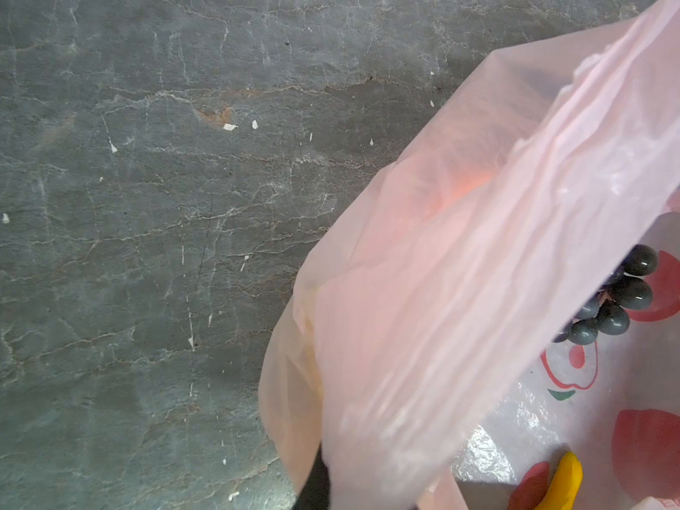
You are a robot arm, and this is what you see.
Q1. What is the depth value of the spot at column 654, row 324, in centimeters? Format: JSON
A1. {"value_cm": 20.1}

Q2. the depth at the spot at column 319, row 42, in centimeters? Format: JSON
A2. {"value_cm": 19.1}

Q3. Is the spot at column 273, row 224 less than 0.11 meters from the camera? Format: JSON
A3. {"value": false}

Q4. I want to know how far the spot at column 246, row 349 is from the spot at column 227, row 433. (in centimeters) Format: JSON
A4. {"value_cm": 3.6}

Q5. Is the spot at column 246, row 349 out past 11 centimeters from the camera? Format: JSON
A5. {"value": true}

